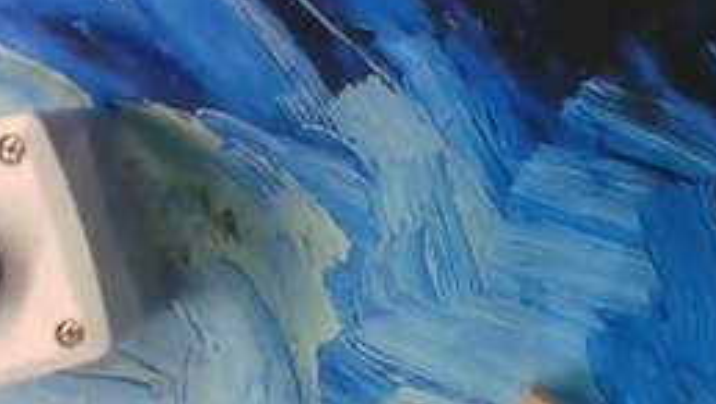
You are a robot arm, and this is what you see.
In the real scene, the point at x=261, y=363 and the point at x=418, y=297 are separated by 5cm, point to point.
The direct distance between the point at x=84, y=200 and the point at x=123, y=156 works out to 6cm.
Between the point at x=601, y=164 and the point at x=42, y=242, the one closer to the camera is the point at x=42, y=242.
